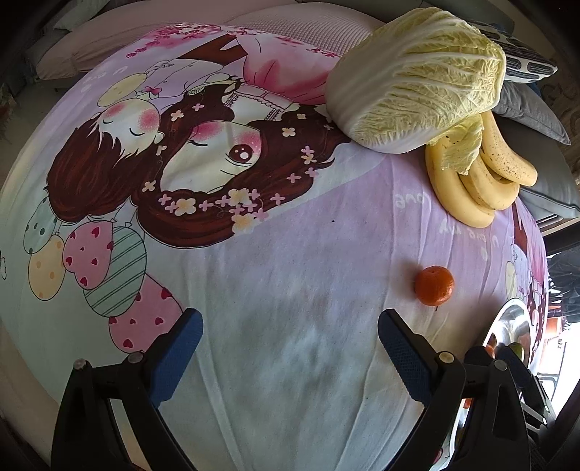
Input: Depth of the spot at (234, 257) from the viewer?
A) 3.6 cm
B) 9.4 cm
C) 15.1 cm
D) 5.8 cm
Output: C
Input: I'd like the distance from the camera to the spot at (371, 123).
A) 31.4 cm
B) 15.3 cm
Output: B
Input: Out of the spot at (404, 107) and the spot at (390, 227), which one is the farther away?
A) the spot at (404, 107)
B) the spot at (390, 227)
Output: B
Input: How far away does the spot at (261, 178) sit from the point where this was shot?
A) 31.2 cm
B) 16.8 cm
Output: B
Input: does the spot at (378, 136) sit further than 30 cm away from the lens
A) Yes
B) No
Output: B
Input: What's the depth to the spot at (230, 75)?
A) 75.0 cm
B) 37.3 cm
C) 18.5 cm
Output: C
